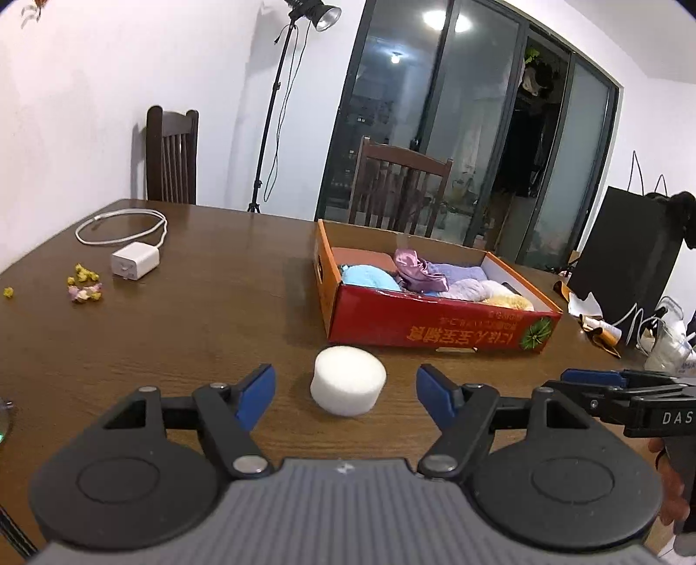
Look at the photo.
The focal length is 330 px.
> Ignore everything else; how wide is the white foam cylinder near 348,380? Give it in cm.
It's about 5.7cm across.
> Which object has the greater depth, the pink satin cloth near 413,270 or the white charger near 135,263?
The more distant is the pink satin cloth.
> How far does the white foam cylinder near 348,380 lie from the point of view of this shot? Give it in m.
Roughly 0.249m.
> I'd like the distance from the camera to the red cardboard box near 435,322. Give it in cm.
The depth is 34.7cm.
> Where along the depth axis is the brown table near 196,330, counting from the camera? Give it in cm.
Maybe 30.5cm.
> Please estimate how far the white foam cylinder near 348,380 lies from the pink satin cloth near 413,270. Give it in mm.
roughly 243mm
